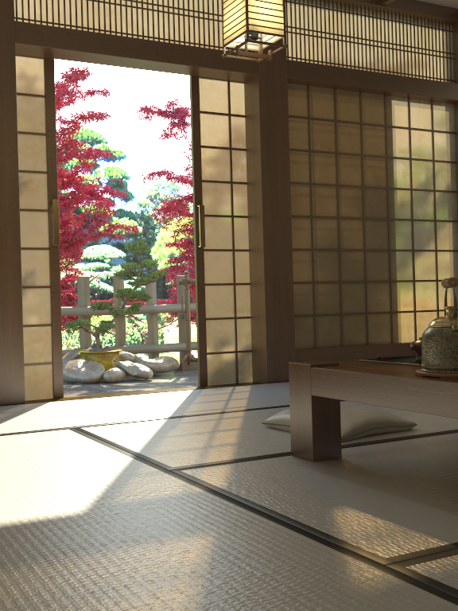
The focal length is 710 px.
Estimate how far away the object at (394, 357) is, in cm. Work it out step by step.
Edge pixels: (377, 358), (415, 356)
Physical size ≈ 14.9 cm
Size in the image = √((415 - 377)² + (358 - 356)²) = 38 px
Distance from the camera = focal length × physical size / size in the image = 710 × 14.9 / 38 = 278.4 cm
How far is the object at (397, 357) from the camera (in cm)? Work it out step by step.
Edge pixels: (378, 358), (414, 356)
Physical size ≈ 14.2 cm
Size in the image = √((414 - 378)² + (358 - 356)²) = 36 px
Distance from the camera = focal length × physical size / size in the image = 710 × 14.2 / 36 = 280.1 cm
